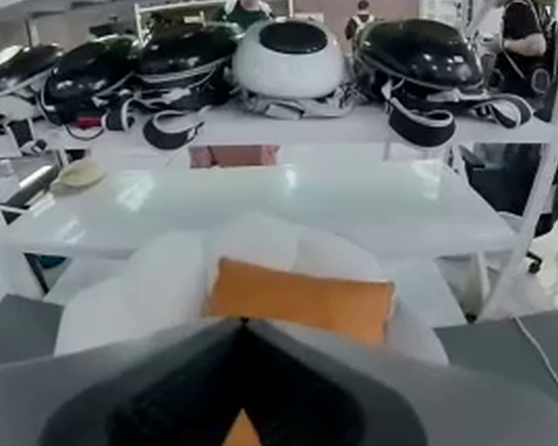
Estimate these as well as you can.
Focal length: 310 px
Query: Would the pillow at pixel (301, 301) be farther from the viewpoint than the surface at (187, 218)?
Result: no
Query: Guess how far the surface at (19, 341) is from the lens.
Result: around 0.950m
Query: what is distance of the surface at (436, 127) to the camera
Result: around 0.606m
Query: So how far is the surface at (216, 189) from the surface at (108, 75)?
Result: around 0.611m
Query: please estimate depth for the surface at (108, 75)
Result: around 0.780m
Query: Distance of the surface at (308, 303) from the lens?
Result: around 0.630m
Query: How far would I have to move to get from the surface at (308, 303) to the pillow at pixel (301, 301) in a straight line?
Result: around 0.013m
